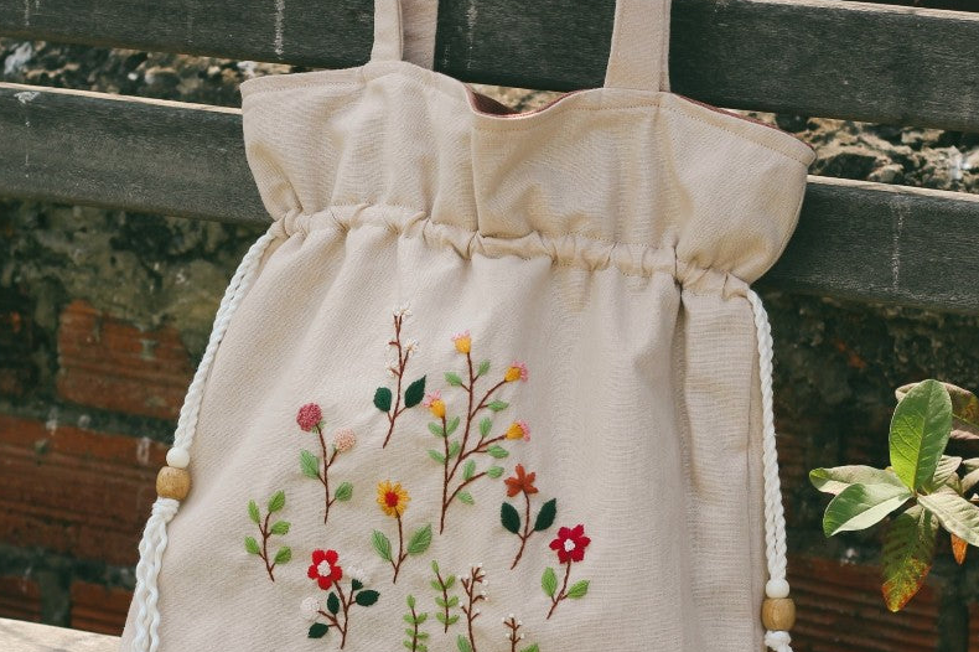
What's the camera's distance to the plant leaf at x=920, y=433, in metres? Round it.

1.22 m

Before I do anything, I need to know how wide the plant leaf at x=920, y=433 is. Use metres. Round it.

0.03 m

